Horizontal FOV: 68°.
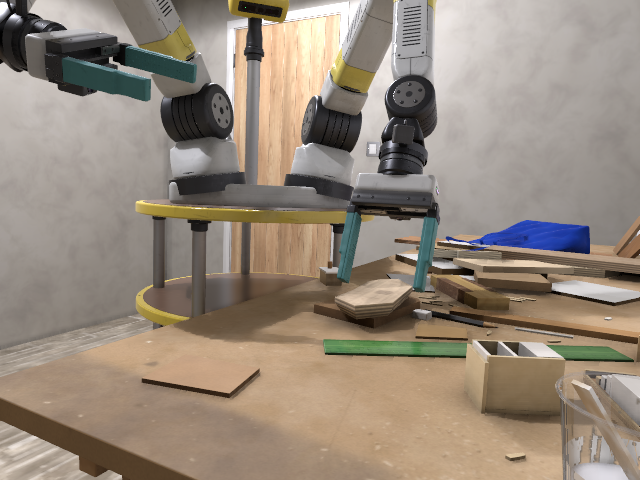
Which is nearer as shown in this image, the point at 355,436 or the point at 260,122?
the point at 355,436

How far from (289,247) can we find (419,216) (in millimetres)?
2473

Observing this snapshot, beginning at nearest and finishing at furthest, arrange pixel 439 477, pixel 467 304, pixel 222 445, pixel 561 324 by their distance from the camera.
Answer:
pixel 439 477, pixel 222 445, pixel 561 324, pixel 467 304

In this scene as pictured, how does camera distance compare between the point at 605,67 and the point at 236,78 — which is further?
the point at 236,78

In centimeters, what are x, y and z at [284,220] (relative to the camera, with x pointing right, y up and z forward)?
(-6.9, 3.8, 91.4)

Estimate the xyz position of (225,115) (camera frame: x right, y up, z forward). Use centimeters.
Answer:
(-20.8, 27.4, 103.7)

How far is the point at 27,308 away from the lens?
2.70 meters

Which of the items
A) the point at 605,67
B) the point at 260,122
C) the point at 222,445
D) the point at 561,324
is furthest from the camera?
the point at 260,122

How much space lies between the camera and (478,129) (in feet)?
8.19

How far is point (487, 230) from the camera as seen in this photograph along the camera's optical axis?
2512mm

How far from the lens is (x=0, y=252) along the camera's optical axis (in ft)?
8.35

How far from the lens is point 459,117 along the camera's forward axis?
253.6cm

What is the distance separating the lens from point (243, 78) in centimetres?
317.6

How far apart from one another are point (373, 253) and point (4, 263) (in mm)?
2056

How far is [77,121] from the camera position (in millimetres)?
2876

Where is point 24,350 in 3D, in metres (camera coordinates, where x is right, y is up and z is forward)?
(-1.624, -0.607, 2.592)

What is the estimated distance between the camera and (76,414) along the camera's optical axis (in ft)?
1.05

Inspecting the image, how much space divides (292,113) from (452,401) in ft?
9.28

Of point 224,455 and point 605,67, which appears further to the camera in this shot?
point 605,67

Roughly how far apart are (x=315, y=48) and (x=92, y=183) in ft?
5.39

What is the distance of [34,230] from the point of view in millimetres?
2699

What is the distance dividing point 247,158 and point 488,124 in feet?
5.40

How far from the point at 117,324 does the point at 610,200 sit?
2.97 meters
